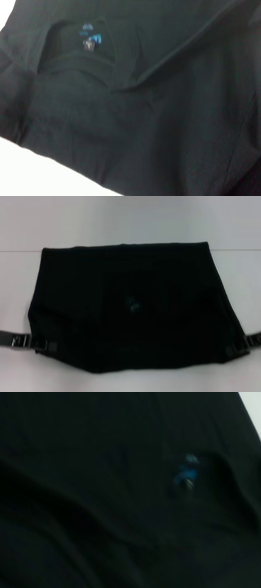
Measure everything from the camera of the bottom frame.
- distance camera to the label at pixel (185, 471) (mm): 385
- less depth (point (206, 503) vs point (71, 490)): point (71, 490)
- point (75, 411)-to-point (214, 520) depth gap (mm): 81
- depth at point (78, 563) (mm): 241
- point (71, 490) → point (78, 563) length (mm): 48
